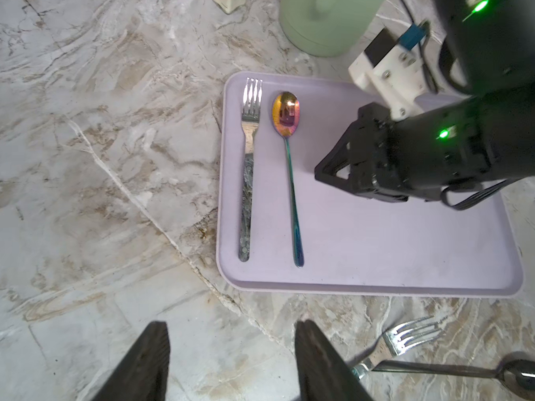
Shift needed to aim at the dark metal spoon near (530,380), excluding any forward motion?
Options: right by 31.4 centimetres / down by 21.7 centimetres | left by 31.4 centimetres / down by 21.7 centimetres | right by 31.4 centimetres / up by 21.7 centimetres | left by 31.4 centimetres / up by 21.7 centimetres
right by 31.4 centimetres / down by 21.7 centimetres
Tell me the along-axis distance from the gripper's tips to the dark metal spoon near (530,380).
Options: 4.7 centimetres | 9.8 centimetres | 20.4 centimetres | 2.3 centimetres
9.8 centimetres
How far ahead, along the approach direction, is the lilac plastic tray near (417,249) from the gripper fingers?
Options: 9.3 centimetres | 19.4 centimetres | 28.1 centimetres | 13.4 centimetres
19.4 centimetres
Give the horizontal offset in the image from the fingertips to the lilac plastic tray near (417,249).
Options: left by 22.5 centimetres | right by 22.5 centimetres
right by 22.5 centimetres
